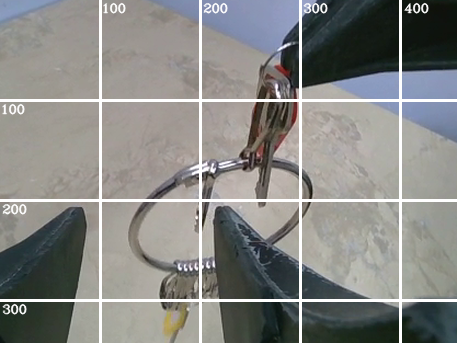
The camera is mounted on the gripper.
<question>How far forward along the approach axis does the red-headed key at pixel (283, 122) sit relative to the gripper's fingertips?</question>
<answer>The approach depth from the fingertips to the red-headed key at pixel (283, 122) is about 1.5 centimeters.</answer>
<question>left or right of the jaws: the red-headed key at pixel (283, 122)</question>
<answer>Relative to the gripper, the red-headed key at pixel (283, 122) is on the right.</answer>
